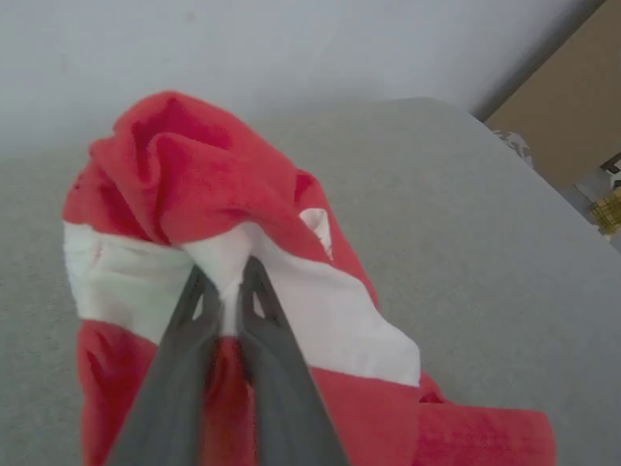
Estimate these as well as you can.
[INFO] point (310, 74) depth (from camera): 56.3 cm
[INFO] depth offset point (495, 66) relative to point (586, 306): 51.6 cm
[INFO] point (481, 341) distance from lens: 32.1 cm
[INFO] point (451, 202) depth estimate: 42.6 cm
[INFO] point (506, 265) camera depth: 39.8 cm
